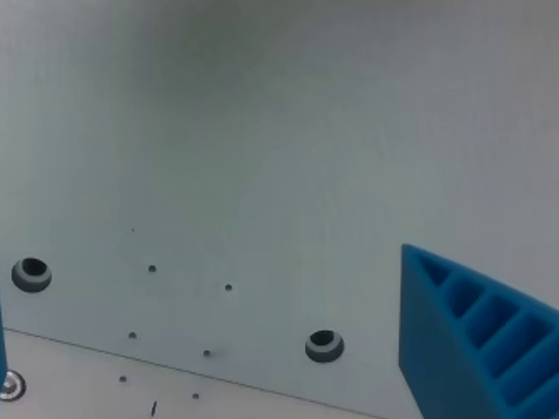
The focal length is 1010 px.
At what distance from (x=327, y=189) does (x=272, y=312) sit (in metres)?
0.07

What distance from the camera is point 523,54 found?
43.2 cm

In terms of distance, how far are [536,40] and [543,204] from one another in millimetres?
74

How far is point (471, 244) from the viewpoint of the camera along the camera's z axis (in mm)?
463

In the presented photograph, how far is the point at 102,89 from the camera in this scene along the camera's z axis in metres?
0.42

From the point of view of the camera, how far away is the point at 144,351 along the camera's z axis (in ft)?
1.54

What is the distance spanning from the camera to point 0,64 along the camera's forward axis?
0.41 m

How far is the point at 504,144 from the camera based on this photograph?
1.465 feet

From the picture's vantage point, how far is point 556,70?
0.44m

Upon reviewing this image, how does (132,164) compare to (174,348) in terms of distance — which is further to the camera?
(174,348)

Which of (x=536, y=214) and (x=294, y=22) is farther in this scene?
(x=536, y=214)

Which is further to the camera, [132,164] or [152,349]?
[152,349]

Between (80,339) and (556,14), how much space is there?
0.25 meters

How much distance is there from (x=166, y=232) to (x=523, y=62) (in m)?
0.17

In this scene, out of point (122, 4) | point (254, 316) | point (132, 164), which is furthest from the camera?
point (254, 316)

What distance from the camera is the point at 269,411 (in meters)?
0.49

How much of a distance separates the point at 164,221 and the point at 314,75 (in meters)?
0.09

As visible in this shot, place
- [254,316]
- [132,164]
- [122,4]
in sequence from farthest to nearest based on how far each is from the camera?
[254,316] → [132,164] → [122,4]

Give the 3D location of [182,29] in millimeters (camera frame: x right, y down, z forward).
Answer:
(-40, -74, 414)

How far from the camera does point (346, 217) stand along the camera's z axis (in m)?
0.45

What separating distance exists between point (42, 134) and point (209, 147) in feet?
0.23

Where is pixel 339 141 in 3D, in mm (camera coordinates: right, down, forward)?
(26, -29, 439)

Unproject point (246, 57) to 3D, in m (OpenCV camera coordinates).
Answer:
(-0.014, -0.063, 0.421)
